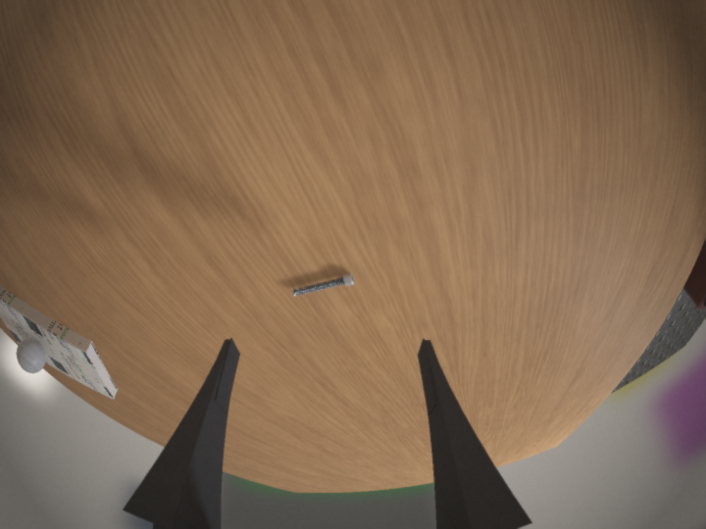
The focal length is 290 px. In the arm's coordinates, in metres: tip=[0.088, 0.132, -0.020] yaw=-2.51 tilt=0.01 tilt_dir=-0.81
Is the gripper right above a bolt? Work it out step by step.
Bolt: pixel (326, 284)
Going straight down, the gripper lands at: (329, 287)
Error right in the picture ≈ -0.002 m
Error up in the picture ≈ 0.002 m
Picture right, in the arm's axes = (cos(yaw), sin(yaw)) = (cos(-2.51), sin(-2.51)) = (-0.807, -0.590)
Picture up, in the arm's axes = (-sin(yaw), cos(yaw)) = (0.590, -0.807)
Move = error right × picture right + error up × picture up = -0.002 × (-0.807, -0.590) + 0.002 × (0.590, -0.807) = (0.003, 0.000) m
Target = tip + move = (0.088, 0.132) + (0.003, 0.000) = (0.091, 0.132) m
Length of the move = √(0.003² + 0.000²) = 0.003 m
Lined up (within 0.02 m)? 0.003 < 0.02, so yes
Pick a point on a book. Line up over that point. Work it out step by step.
Book: pixel (57, 344)
Going straight down, the gripper lands at: (329, 287)
Error right in the picture ≈ -0.307 m
Error up in the picture ≈ -0.085 m
Picture right, in the arm's axes = (cos(yaw), sin(yaw)) = (cos(-2.51), sin(-2.51)) = (-0.807, -0.590)
Picture up, in the arm's axes = (-sin(yaw), cos(yaw)) = (0.590, -0.807)
Move = error right × picture right + error up × picture up = -0.307 × (-0.807, -0.590) + (-0.085) × (0.590, -0.807) = (0.198, 0.250) m
Target = tip + move = (0.088, 0.132) + (0.198, 0.250) = (0.286, 0.382) m
Length of the move = √(0.198² + 0.250²) = 0.319 m
Already lined up (within 0.02 m)? 0.319 ≥ 0.02, so no
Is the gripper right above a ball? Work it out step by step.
Ball: pixel (37, 352)
Going straight down, the gripper lands at: (329, 287)
Error right in the picture ≈ -0.349 m
Error up in the picture ≈ -0.091 m
Picture right, in the arm's axes = (cos(yaw), sin(yaw)) = (cos(-2.51), sin(-2.51)) = (-0.807, -0.590)
Picture up, in the arm's axes = (-sin(yaw), cos(yaw)) = (0.590, -0.807)
Move = error right × picture right + error up × picture up = -0.349 × (-0.807, -0.590) + (-0.091) × (0.590, -0.807) = (0.228, 0.279) m
Target = tip + move = (0.088, 0.132) + (0.228, 0.279) = (0.316, 0.411) m
Length of the move = √(0.228² + 0.279²) = 0.360 m
Lined up (within 0.02 m)? 0.360 ≥ 0.02, so no
